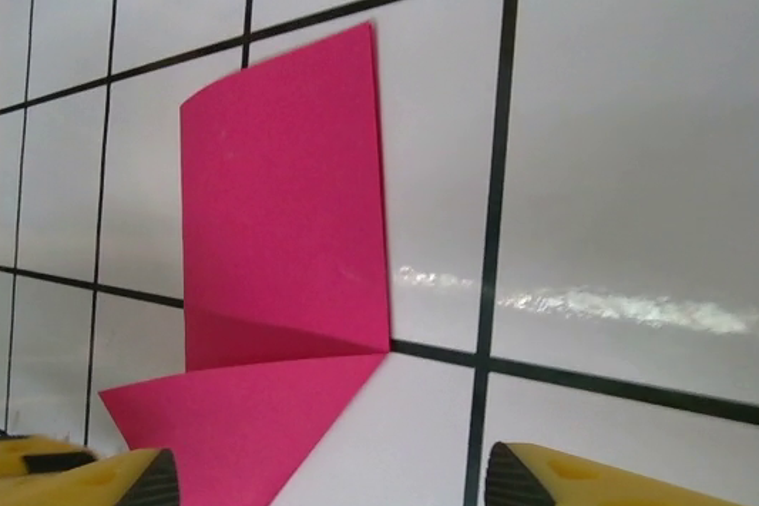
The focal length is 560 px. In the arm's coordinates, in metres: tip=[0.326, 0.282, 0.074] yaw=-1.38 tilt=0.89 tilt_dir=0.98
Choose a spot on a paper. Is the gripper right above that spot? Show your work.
Paper: pixel (286, 305)
Spot straight below the gripper: (495, 426)
Gap right in the picture: about -0.069 m
Gap up in the picture: about 0.033 m
Picture right, in the arm's axes = (cos(yaw), sin(yaw)) = (cos(-1.38), sin(-1.38)) = (0.190, -0.982)
Picture up, in the arm's axes = (-sin(yaw), cos(yaw)) = (0.982, 0.190)
Move = gap right * picture right + gap up * picture up = -0.069 * (0.190, -0.982) + 0.033 * (0.982, 0.190) = (0.019, 0.074) m
New position = tip + move = (0.326, 0.282) + (0.019, 0.074) = (0.345, 0.356) m
Distance to move = sqrt(0.019^2 + 0.074^2) = 0.076 m
Lined up (within 0.02 m)? 0.076 >= 0.02, so no
